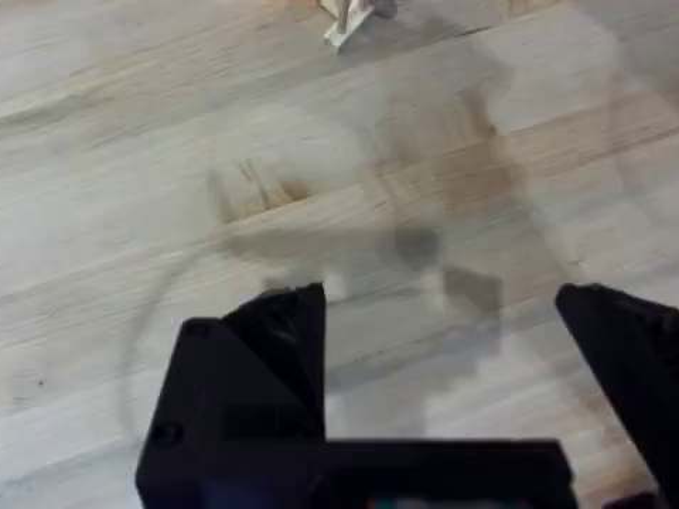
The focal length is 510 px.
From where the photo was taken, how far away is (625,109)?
0.44 m

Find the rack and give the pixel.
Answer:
(357, 19)

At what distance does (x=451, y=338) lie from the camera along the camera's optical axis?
1.396 feet

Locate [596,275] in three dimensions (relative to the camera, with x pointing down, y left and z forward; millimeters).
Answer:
(17, -214, 436)

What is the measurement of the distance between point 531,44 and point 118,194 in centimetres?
36.5

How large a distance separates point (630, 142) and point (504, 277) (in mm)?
158

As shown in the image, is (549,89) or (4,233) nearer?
(4,233)

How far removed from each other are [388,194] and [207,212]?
0.15 m

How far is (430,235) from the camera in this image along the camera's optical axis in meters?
0.43

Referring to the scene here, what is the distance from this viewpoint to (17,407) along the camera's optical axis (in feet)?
1.31

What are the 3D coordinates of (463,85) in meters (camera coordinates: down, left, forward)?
(-0.141, -0.103, 0.435)

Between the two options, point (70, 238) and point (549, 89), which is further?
point (549, 89)

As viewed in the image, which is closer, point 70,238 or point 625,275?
point 70,238

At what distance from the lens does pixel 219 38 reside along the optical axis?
423 millimetres

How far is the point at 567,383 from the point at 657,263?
126 millimetres

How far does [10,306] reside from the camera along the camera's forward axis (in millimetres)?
403

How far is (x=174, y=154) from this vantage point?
41.7 cm

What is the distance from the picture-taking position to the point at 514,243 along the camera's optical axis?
43.2 cm
